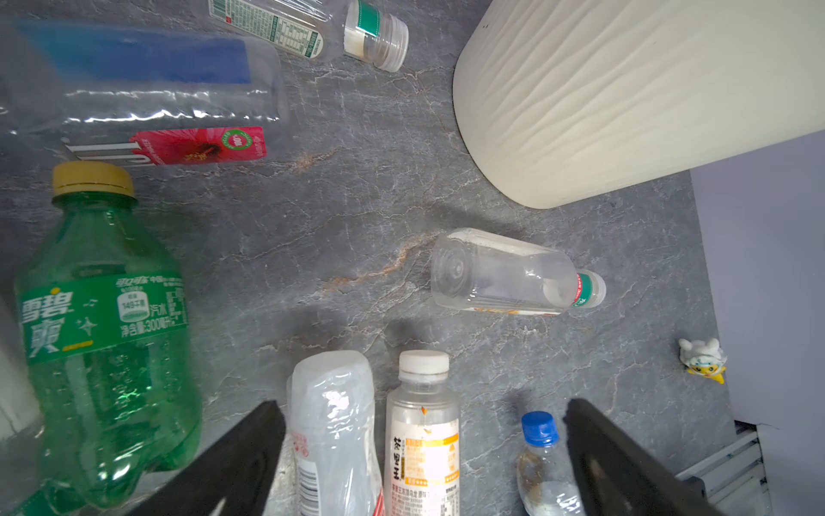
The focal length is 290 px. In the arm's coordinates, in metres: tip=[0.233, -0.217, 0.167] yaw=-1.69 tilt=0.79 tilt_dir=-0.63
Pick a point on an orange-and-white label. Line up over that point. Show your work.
Orange-and-white label: pixel (422, 471)
Spot straight below the gripper: (346, 375)
Error right in the image: about 0.056 m
Error up in the image: about -0.064 m
Image right, in the arm's axes = (cos(yaw), sin(yaw)) = (cos(-1.69), sin(-1.69)) = (-0.119, -0.993)
Image up, in the arm's axes = (-sin(yaw), cos(yaw)) = (0.993, -0.119)
Move = error right * image right + error up * image up = 0.056 * (-0.119, -0.993) + (-0.064) * (0.993, -0.119) = (-0.070, -0.048) m
Target = tip + move = (0.233, -0.217) + (-0.070, -0.048) = (0.163, -0.265) m
Distance to move = sqrt((-0.070)^2 + (-0.048)^2) = 0.085 m
Lined up already (within 0.02 m)? 0.085 >= 0.02, so no
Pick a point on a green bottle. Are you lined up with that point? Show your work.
Green bottle: pixel (101, 307)
Spot straight below the gripper: (346, 375)
Error right in the image: about -0.116 m
Error up in the image: about 0.036 m
Image right, in the arm's axes = (cos(yaw), sin(yaw)) = (cos(-1.69), sin(-1.69)) = (-0.119, -0.993)
Image up, in the arm's axes = (-sin(yaw), cos(yaw)) = (0.993, -0.119)
Move = error right * image right + error up * image up = -0.116 * (-0.119, -0.993) + 0.036 * (0.993, -0.119) = (0.050, 0.111) m
Target = tip + move = (0.233, -0.217) + (0.050, 0.111) = (0.283, -0.106) m
Distance to move = sqrt(0.050^2 + 0.111^2) = 0.122 m
Lined up (within 0.02 m)? 0.122 >= 0.02, so no
